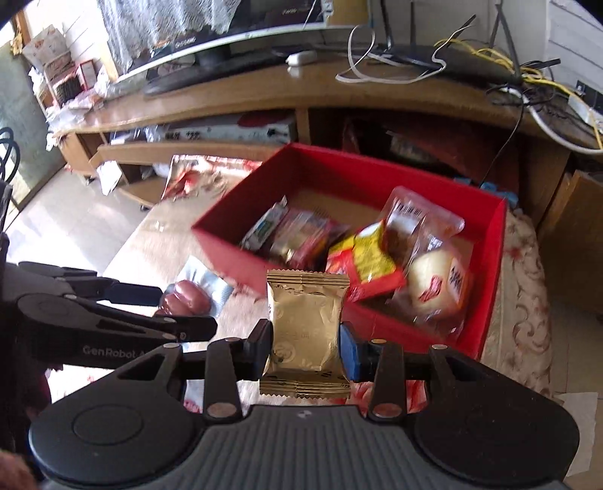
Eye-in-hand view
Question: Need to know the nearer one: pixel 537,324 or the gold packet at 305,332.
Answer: The gold packet at 305,332.

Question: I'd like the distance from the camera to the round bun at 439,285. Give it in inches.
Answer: Approximately 7.7 inches.

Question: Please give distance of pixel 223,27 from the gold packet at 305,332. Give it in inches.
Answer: Approximately 25.4 inches.

